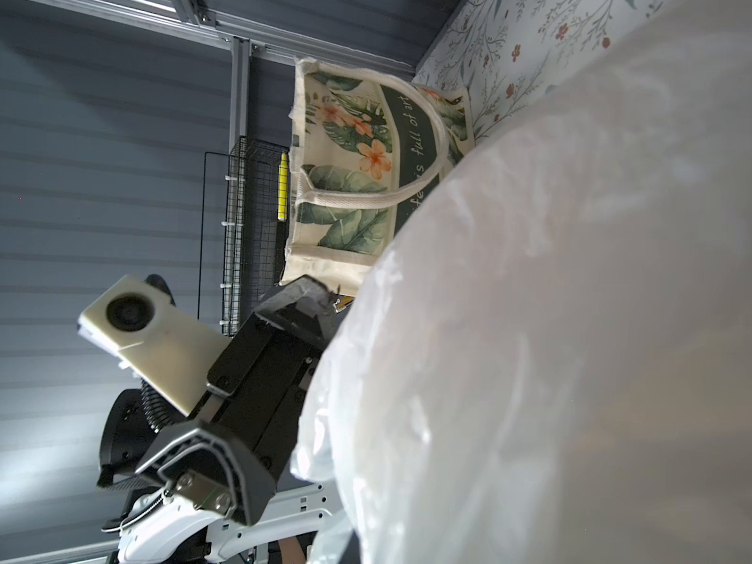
sideways alignment to the bag @ column 383, row 132 (inches) ... 0.7 to the left
the bag @ column 383, row 132 along-axis distance ahead of gripper (inches) ... 13.2
the bag @ column 383, row 132 offset above or below gripper aim (wrist camera) (inches) ... 2.3 up
